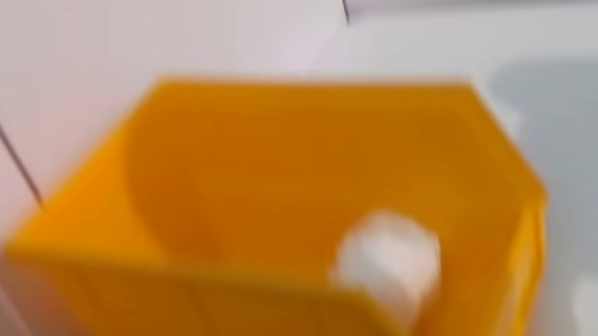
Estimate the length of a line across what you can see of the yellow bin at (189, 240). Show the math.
Physical span: about 23.6 cm
Edges: (35, 263), (540, 268)
Span in the image = sqrt((540 - 35)^2 + (268 - 263)^2) = 505 px
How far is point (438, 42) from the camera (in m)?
0.596
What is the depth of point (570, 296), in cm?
39.8
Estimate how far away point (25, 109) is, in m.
0.389
